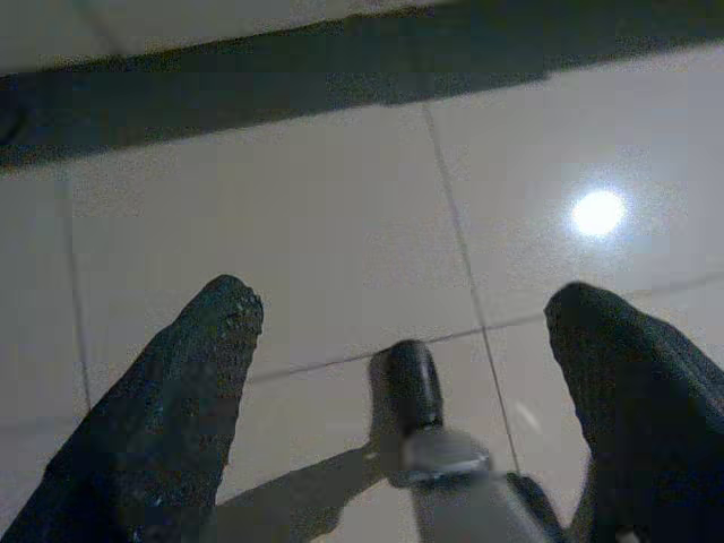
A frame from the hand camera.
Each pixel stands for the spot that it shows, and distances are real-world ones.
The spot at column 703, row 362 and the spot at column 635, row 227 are 0.70 m apart.
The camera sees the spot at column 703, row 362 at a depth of 0.07 m.
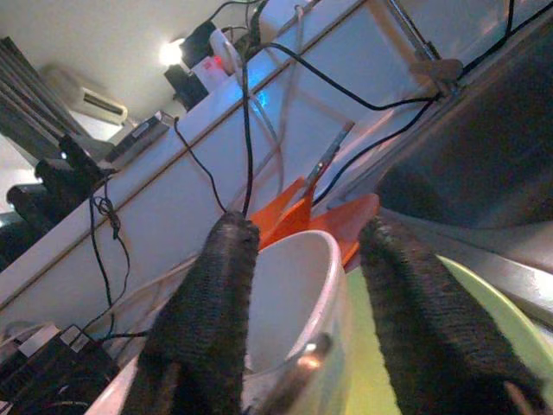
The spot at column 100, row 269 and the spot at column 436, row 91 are 0.59 m apart.
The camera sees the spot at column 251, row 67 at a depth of 0.52 m.
